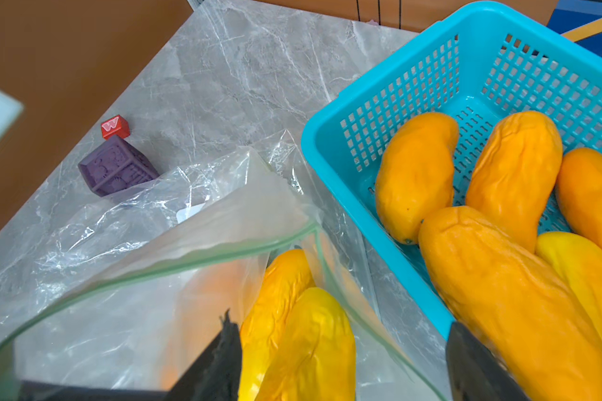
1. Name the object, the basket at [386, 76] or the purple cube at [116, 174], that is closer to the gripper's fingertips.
basket
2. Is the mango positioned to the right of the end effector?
No
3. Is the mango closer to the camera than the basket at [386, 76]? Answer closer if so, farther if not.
closer
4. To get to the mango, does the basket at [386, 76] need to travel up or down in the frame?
down
